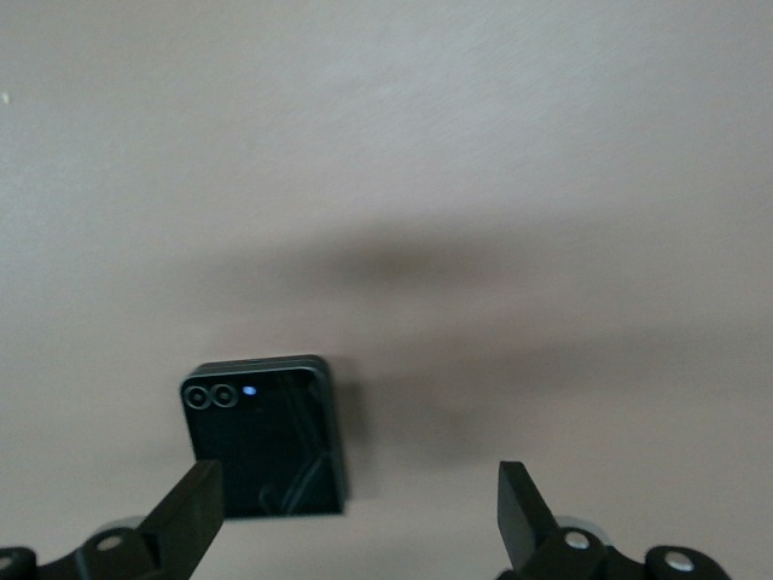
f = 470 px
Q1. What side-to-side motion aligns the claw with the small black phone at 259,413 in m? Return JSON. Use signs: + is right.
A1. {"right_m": -0.052}

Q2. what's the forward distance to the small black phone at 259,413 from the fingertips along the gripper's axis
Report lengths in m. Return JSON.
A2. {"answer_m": 0.059}

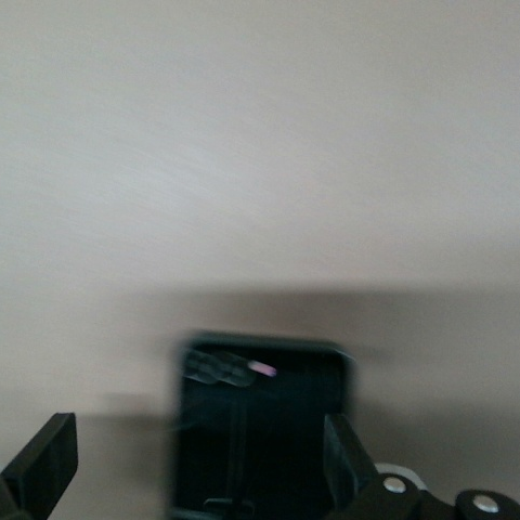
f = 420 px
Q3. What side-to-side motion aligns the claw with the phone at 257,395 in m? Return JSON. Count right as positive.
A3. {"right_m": 0.022}

